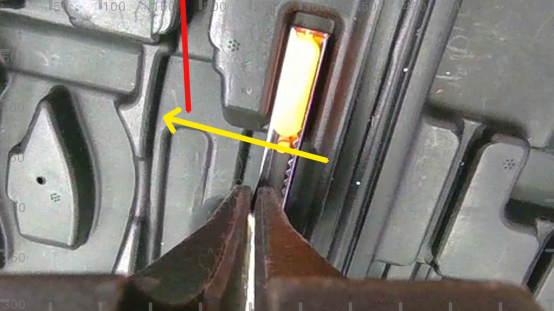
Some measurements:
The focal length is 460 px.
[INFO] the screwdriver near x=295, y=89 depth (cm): 12.9
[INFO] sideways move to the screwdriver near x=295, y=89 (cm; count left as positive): -1.2
